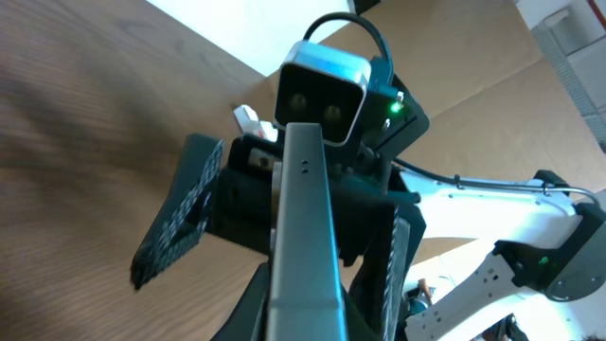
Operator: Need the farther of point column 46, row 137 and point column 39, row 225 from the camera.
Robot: Point column 46, row 137, by depth.
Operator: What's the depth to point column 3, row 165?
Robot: The depth is 231 mm.
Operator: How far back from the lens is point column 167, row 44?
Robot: Roughly 566 mm from the viewpoint.
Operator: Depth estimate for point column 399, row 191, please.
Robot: The camera is 303 mm from point column 399, row 191.
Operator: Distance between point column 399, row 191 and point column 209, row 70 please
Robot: Somewhere around 561 mm.
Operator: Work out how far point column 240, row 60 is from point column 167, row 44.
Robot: About 404 mm, straight-line.
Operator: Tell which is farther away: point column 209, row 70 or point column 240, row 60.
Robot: My answer is point column 240, row 60.
